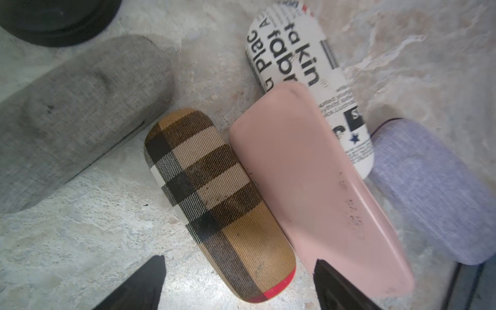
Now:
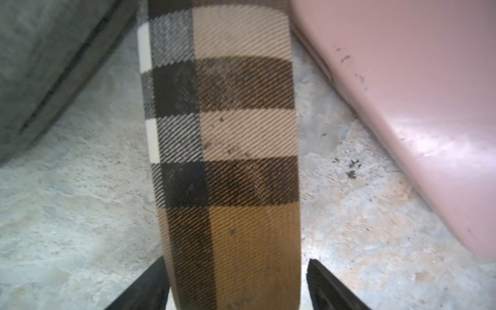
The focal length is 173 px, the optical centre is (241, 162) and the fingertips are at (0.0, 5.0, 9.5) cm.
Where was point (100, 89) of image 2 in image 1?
[116, 159]
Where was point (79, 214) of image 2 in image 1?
[81, 236]
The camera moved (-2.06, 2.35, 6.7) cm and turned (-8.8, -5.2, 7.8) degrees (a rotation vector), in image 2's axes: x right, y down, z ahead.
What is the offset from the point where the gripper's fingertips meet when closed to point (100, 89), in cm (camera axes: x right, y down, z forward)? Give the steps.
Same point in image 1: (116, 159)
Lens distortion: small
With the camera's turn undone = (116, 159) rotated by (8.8, 5.2, -7.8) degrees = (137, 148)
Shift in y = 148 - 89 = 59 px
Pixels from centre = 148 - 162 = -14 px
Depth = (focal length * move down - pixels from centre * move ahead) / shift = (173 * 2.35 - (-14) * 6.7) / 59 = (406.55 - (-93.8)) / 59 = 500.35 / 59 = 8.5 cm
Right of the camera: about -6.9 cm
Down from the camera: about -3.4 cm
From the fingertips = (right, down, depth) - fingertips = (-6.9, -3.4, 8.5) - (0.0, 5.0, 9.5) = (-6.9, -8.4, -1.0) cm
Between the fingers? no
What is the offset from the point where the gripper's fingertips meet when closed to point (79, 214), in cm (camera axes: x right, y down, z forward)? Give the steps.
Same point in image 1: (81, 236)
Lens distortion: small
With the camera's turn undone = (81, 236) rotated by (8.8, 5.2, -7.8) degrees = (124, 220)
Shift in x = 124 - 79 = 45 px
Pixels from centre = 124 - 241 = -117 px
Depth = (focal length * move right - pixels from centre * move ahead) / shift = (173 * (-2.06) - (-117) * 6.7) / 45 = (-356.38 - (-783.9)) / 45 = 427.52 / 45 = 9.5 cm
Right of the camera: about -8.9 cm
Down from the camera: about 2.6 cm
From the fingertips = (right, down, depth) - fingertips = (-8.9, 2.6, 9.5) - (0.0, 5.0, 9.5) = (-8.9, -2.4, 0.0) cm
Between the fingers? no
